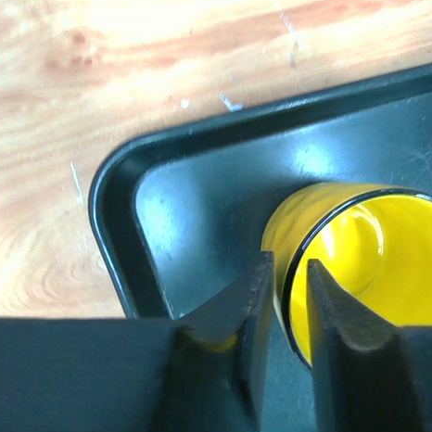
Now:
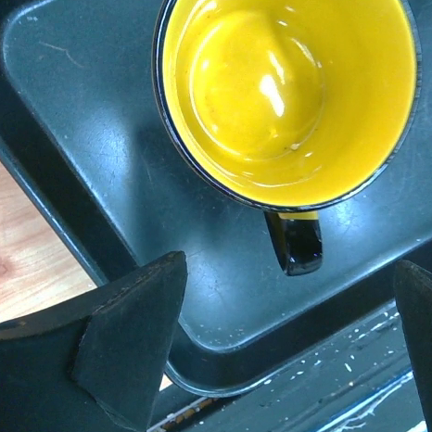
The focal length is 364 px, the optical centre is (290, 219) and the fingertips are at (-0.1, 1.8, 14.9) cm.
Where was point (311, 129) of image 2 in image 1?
[368, 287]
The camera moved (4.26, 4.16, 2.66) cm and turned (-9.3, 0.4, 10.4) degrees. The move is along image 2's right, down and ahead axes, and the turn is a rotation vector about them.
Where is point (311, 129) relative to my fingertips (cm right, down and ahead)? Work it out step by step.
Same point in image 1: (368, 287)
Lens distortion: small
With the camera's turn undone = (368, 287) rotated by (9.3, -0.4, -10.4) degrees = (370, 213)
Shift in y = 213 - 129 = 84 px
Pixels from centre = 213 - 219 = -6 px
Depth = (focal length * move down - pixels from centre * move ahead) / shift = (364 * 4.16 - (-6) * 2.66) / 84 = (1514.24 - (-15.96)) / 84 = 1530.2 / 84 = 18.2 cm
Right of the camera = (x - centre x) * depth / focal length = (311 - 290) * 18.2 / 364 = 1.1 cm
Down from the camera = (y - centre y) * depth / focal length = (129 - 219) * 18.2 / 364 = -4.5 cm
From the fingertips = (right, down, depth) - fingertips = (1.1, -4.5, 18.2) - (-0.1, 1.8, 14.9) = (1.2, -6.3, 3.3) cm
Between the fingers? no
